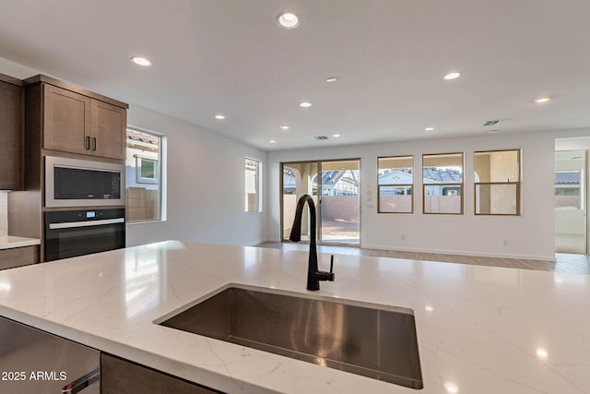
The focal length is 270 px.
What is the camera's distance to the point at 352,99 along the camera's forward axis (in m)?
3.52

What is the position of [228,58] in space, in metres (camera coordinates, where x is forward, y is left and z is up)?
(2.49, 0.61, 1.27)

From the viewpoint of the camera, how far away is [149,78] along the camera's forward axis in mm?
2895

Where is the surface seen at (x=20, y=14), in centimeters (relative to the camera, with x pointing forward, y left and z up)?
(186, 189, 125)

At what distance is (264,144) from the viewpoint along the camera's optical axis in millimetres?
6480

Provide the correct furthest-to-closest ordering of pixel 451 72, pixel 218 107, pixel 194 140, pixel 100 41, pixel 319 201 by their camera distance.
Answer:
pixel 319 201
pixel 194 140
pixel 218 107
pixel 451 72
pixel 100 41

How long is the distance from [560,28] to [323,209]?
5.29 meters

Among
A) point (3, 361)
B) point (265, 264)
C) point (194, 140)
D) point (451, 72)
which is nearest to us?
point (3, 361)

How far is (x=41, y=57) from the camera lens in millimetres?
2453

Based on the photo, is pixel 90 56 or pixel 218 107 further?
pixel 218 107

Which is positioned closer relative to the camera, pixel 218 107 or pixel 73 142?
pixel 73 142

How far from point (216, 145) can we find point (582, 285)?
5233mm

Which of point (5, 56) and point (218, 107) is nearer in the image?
point (5, 56)

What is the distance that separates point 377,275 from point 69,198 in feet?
8.77

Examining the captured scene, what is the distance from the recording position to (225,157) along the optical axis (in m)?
5.64

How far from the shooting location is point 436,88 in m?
3.17

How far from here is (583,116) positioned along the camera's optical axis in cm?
430

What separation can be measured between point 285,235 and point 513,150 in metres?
5.45

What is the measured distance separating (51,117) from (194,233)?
284cm

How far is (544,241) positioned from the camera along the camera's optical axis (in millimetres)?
5254

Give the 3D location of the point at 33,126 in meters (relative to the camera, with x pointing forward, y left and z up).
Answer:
(2.26, 2.18, 0.58)

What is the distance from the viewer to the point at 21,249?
2.11 m

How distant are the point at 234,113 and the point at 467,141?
482 cm
